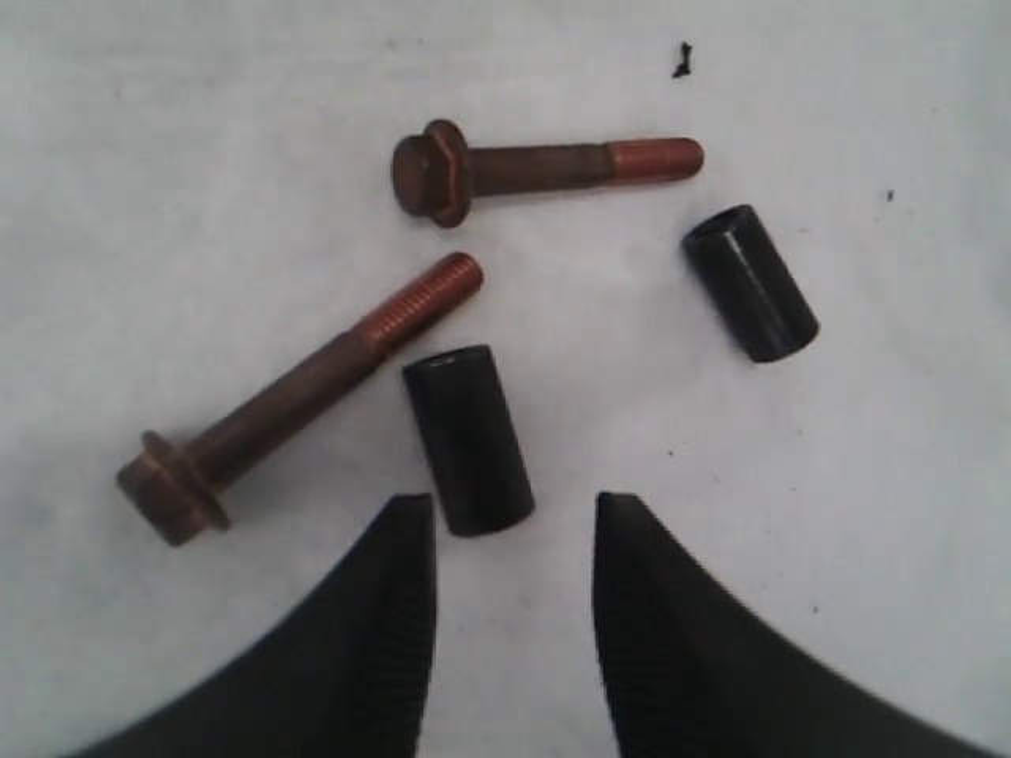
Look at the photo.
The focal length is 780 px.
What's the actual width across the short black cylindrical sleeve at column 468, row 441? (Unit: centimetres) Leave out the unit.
2
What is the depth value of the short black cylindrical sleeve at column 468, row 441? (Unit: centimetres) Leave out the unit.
14
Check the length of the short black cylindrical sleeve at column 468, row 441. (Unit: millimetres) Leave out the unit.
34
